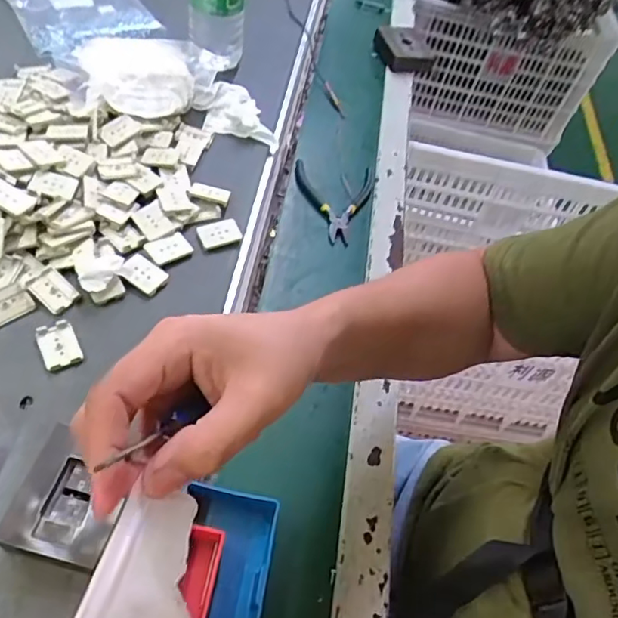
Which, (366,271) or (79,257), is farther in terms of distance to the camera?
(366,271)

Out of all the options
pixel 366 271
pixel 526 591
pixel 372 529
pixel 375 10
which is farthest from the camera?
pixel 375 10

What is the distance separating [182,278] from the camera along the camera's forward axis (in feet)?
1.652

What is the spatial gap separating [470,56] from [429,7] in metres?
0.165

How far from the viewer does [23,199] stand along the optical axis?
19.11 inches

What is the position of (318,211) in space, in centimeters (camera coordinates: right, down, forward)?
(1.0, -10.7, 62.4)

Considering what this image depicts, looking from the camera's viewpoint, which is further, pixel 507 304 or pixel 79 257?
pixel 79 257

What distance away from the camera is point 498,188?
1015 millimetres

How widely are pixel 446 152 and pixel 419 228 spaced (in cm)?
17.2

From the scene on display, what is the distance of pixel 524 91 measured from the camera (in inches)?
60.98

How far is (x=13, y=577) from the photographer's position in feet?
1.162

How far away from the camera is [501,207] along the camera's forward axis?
1.047m

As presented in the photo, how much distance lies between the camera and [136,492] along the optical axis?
22.0 centimetres

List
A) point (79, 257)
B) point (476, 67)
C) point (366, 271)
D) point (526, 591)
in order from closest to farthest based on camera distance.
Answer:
point (526, 591), point (79, 257), point (366, 271), point (476, 67)

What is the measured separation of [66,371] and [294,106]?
0.472 metres

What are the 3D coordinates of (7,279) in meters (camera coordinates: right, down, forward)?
(-0.246, -0.024, 0.463)

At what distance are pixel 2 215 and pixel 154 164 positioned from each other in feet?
0.501

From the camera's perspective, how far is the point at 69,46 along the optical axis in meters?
0.641

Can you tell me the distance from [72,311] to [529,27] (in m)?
1.383

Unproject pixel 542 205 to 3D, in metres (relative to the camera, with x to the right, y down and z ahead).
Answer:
(0.428, -0.189, 1.040)

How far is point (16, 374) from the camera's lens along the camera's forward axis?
0.428 metres

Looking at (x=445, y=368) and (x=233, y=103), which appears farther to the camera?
(x=233, y=103)

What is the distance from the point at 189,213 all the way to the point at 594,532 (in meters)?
0.408
